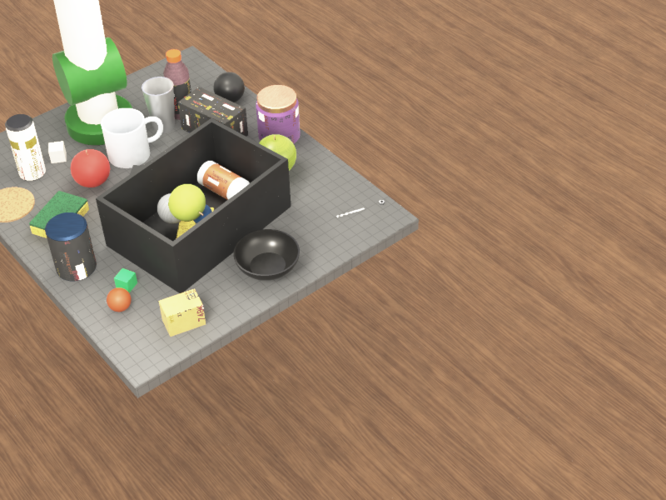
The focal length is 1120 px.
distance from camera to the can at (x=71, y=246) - 1.98 m
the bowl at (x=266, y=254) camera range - 2.08 m
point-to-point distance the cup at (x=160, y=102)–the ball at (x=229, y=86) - 0.17 m
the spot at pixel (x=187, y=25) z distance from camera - 4.18 m
